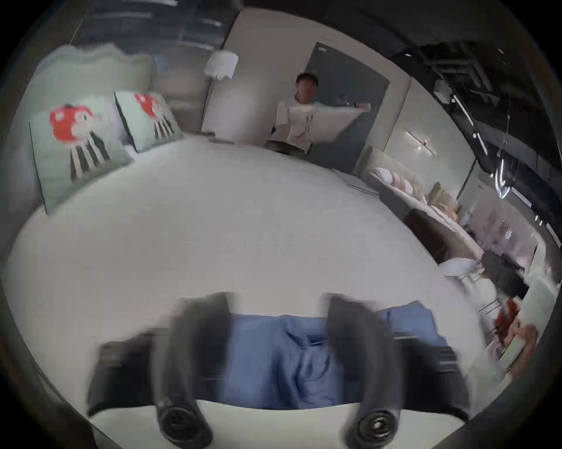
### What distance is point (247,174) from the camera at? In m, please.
Its depth is about 0.628 m.

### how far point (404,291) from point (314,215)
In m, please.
0.350 m or so.

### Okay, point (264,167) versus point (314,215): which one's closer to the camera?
Point (314,215) is closer to the camera.

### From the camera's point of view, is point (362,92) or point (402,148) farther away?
My answer is point (402,148).

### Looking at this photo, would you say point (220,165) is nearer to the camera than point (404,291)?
nope

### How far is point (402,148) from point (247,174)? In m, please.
Around 3.415 m, point to point.

